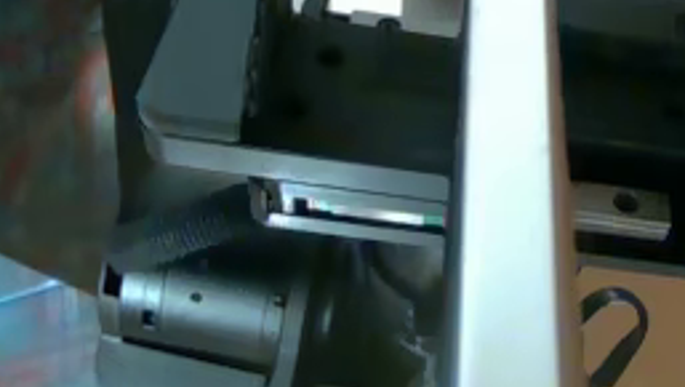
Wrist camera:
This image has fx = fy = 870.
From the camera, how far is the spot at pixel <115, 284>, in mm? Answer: 264
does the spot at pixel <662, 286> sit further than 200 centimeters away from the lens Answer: no
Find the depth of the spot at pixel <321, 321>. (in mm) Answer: 260
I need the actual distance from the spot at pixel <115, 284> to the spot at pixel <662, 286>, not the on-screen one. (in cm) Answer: 80.5
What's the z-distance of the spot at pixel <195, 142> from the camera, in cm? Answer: 16.9
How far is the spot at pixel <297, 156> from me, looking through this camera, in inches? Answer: 6.7
